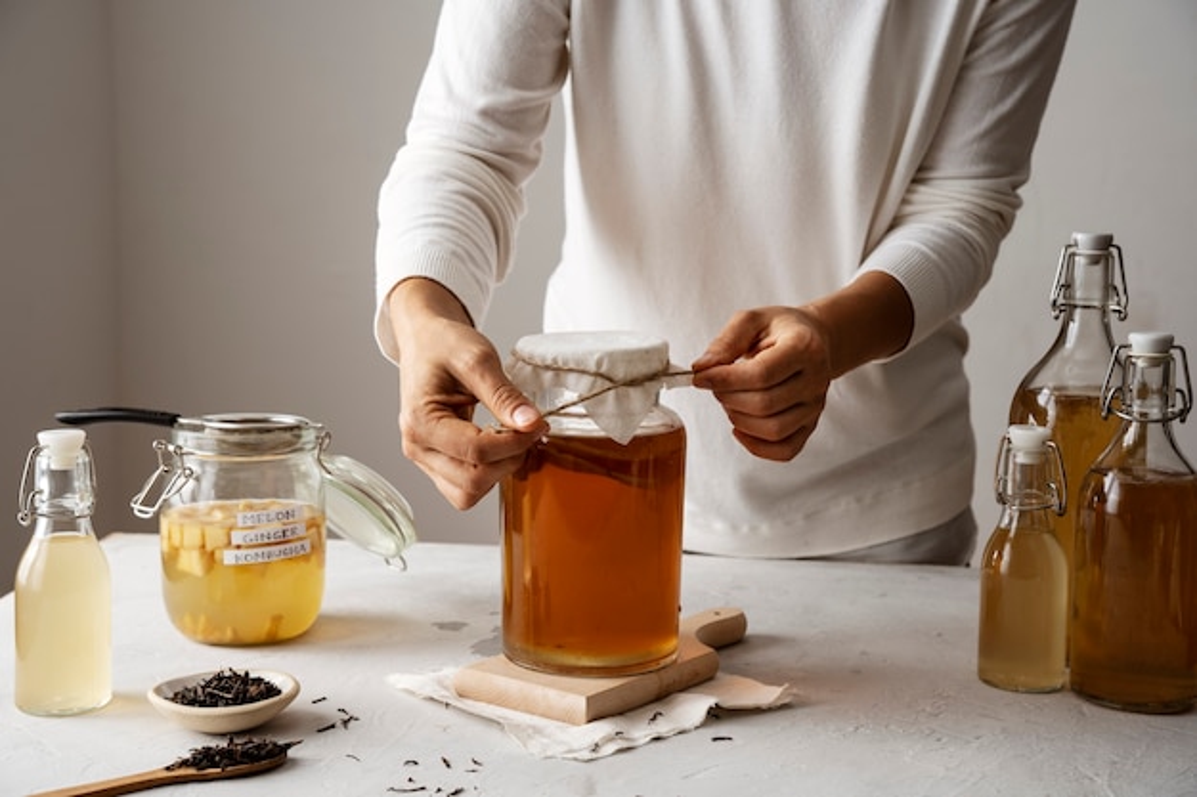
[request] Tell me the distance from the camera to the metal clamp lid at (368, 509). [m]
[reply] Estimated at 1.72 metres.
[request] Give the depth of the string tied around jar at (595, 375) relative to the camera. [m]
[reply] Around 1.46 metres.
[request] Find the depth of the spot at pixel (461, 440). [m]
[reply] It's roughly 1.50 metres from the lens.
